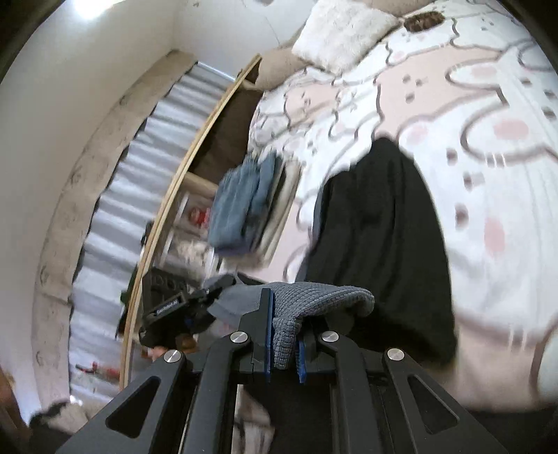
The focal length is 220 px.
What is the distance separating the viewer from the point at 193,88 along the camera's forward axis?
43.44 inches

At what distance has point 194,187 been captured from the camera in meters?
0.863

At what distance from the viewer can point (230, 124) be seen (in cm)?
94.5

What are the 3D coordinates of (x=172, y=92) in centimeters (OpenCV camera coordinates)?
(-71.3, -96.4, 103.1)

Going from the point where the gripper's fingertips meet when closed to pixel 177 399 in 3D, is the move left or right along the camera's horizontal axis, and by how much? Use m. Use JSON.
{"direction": "left", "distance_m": 0.034}

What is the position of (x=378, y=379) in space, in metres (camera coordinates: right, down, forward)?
(0.036, 0.052, 0.062)

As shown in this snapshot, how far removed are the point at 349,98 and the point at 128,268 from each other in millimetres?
1179

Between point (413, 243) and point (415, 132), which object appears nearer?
point (413, 243)

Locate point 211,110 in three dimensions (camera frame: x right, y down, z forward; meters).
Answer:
(-0.461, -0.853, 1.184)

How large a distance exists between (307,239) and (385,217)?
7.83 inches

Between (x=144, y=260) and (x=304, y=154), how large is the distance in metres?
0.685

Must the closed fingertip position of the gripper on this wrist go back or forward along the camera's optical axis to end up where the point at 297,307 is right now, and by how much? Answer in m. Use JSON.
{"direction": "back", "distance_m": 0.038}

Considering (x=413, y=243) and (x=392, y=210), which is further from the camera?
(x=392, y=210)

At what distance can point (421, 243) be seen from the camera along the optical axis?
0.710ft

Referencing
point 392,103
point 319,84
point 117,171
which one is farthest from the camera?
point 117,171

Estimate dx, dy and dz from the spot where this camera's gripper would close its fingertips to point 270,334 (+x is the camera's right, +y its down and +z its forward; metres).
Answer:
(-0.006, 0.002, -0.046)

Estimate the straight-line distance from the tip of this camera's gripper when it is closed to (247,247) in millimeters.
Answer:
413

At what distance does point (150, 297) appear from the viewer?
24.9 cm

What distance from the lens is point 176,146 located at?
107.0cm

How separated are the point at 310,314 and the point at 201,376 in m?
0.053

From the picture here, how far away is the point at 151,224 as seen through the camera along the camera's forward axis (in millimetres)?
744

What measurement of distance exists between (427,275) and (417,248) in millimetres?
37

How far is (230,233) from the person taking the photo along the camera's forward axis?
0.513m

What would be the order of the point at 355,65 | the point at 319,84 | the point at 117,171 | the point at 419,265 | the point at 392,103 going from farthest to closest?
the point at 117,171 → the point at 319,84 → the point at 355,65 → the point at 392,103 → the point at 419,265

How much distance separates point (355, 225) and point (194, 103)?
1364 millimetres

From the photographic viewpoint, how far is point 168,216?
0.805 m

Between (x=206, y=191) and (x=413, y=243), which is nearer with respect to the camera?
(x=413, y=243)
